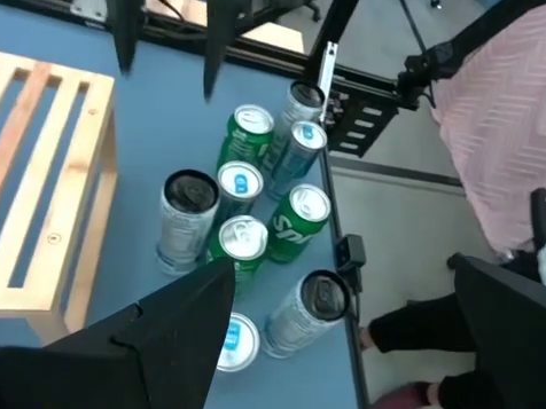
> How much distance separates the camera from the spot at (520, 282)?
The distance from the camera to the spot at (520, 282) is 0.080 m.
> dist the spot at (343, 128) to the spot at (38, 31)?
distance from the spot at (343, 128) to the spot at (38, 31) is roughly 0.636 m
> Work out how far the spot at (38, 31) is from the camera's viewpoint.
In this image, the depth of the spot at (38, 31) is roughly 0.669 m.
> Estimate depth: the spot at (102, 115).
The spot at (102, 115) is at a depth of 0.389 m.
> What is the true 3D distance from the spot at (102, 115) to the spot at (75, 180)?
In the real scene, the spot at (102, 115) and the spot at (75, 180) are separated by 0.084 m, point to point.
> Can you tell how far the spot at (343, 128) is from the camera?
In camera coordinates, the spot at (343, 128) has a depth of 0.926 m.
> distance from camera to the spot at (75, 180)?
From the viewpoint of this photo, the spot at (75, 180) is 0.341 m away.
